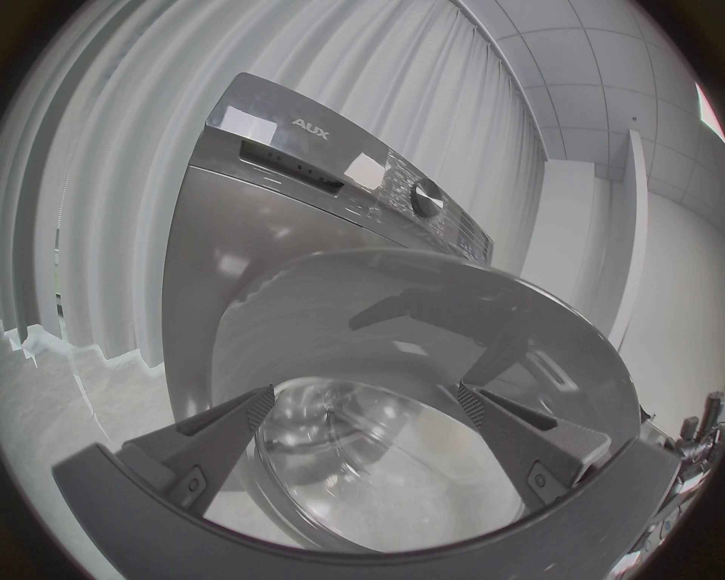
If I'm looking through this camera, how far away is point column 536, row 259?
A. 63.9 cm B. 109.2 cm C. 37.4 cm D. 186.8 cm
D. 186.8 cm

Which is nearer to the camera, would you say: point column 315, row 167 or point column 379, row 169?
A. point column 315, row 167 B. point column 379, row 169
A. point column 315, row 167

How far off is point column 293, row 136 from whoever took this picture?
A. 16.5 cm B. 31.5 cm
A. 16.5 cm

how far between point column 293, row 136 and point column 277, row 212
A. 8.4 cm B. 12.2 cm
A. 8.4 cm

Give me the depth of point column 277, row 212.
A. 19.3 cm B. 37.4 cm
A. 19.3 cm

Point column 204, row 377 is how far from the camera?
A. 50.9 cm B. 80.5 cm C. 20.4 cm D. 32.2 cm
C. 20.4 cm

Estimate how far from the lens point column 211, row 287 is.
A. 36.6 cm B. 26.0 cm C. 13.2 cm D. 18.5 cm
D. 18.5 cm

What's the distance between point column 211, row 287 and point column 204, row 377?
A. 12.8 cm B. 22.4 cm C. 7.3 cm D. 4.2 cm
A. 12.8 cm

